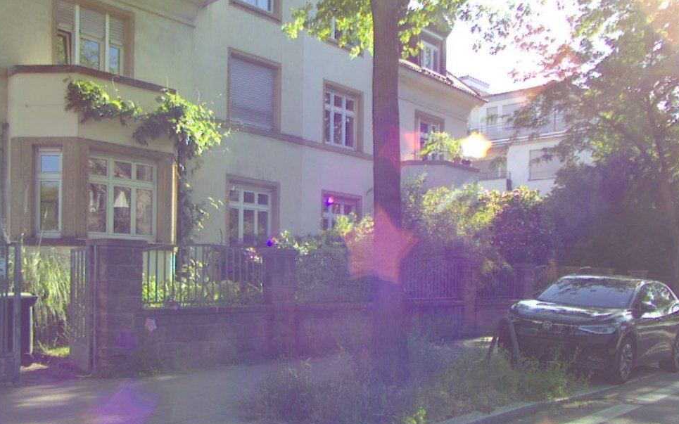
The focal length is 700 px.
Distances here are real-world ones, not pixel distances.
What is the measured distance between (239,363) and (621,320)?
581 centimetres

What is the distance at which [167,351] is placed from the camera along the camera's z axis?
9479 mm

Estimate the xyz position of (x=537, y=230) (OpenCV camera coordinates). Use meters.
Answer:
(6.40, 0.66, 25.12)

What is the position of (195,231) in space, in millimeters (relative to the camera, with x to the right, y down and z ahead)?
(-3488, 430, 16691)

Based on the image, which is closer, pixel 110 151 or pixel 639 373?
pixel 639 373

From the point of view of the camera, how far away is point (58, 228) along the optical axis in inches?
501

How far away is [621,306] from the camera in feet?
38.4

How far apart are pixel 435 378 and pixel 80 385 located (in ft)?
13.8

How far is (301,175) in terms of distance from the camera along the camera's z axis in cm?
2024

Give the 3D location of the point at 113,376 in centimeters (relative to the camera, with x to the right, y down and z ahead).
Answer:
(-290, 203, 855)

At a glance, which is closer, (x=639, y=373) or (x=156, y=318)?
(x=156, y=318)

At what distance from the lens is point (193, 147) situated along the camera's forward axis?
16.2 meters

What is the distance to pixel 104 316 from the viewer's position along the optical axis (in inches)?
345

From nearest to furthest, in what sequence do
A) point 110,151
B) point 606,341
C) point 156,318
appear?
point 156,318, point 606,341, point 110,151

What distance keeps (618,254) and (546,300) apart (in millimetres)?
17750

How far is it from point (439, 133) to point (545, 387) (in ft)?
51.4

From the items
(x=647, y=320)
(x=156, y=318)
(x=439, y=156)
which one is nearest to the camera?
(x=156, y=318)

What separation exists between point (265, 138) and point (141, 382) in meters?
11.5

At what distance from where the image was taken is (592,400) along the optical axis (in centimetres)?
968

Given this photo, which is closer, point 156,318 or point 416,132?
point 156,318

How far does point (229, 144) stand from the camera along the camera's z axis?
17.9m

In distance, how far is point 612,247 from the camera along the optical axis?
2886cm

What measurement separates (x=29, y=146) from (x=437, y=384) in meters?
8.80
